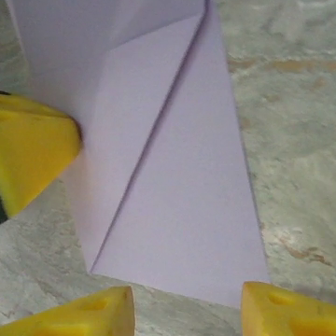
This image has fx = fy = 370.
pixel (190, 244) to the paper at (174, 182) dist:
1 inch.
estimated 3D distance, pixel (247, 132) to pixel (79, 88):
3 inches.
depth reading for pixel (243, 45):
4 inches.
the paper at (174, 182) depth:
5 inches.
